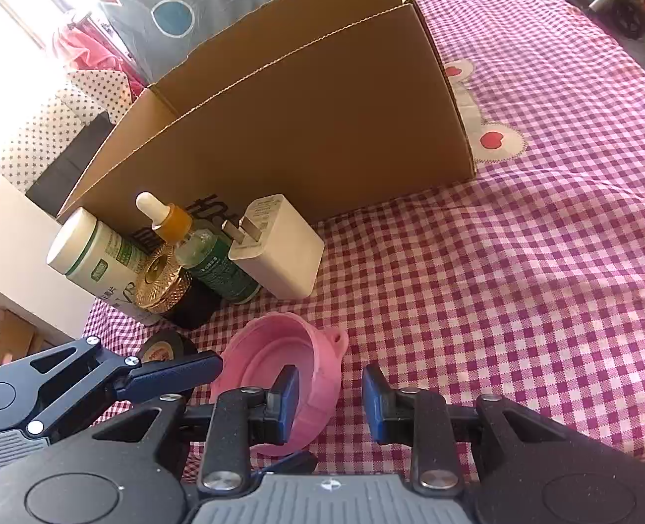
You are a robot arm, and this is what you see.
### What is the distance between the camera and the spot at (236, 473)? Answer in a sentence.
The camera's distance to the spot at (236, 473) comes out to 0.055 meters.

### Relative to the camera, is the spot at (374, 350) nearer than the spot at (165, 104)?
yes

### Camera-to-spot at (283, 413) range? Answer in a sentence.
Seen from the camera, the spot at (283, 413) lies at a depth of 0.096 meters.

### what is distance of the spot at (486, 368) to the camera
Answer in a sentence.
From the viewpoint of this photo, the spot at (486, 368) is 0.137 meters away.

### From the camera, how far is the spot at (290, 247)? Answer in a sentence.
Measured from the camera, the spot at (290, 247) is 0.194 meters away.

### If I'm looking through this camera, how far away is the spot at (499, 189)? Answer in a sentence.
Looking through the camera, the spot at (499, 189) is about 0.176 meters away.

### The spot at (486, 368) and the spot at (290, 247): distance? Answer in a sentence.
A straight line from the spot at (486, 368) to the spot at (290, 247) would be 0.113 meters long.

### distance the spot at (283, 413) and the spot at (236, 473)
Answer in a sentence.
Taking depth into account, the spot at (283, 413) and the spot at (236, 473) are 0.041 meters apart.

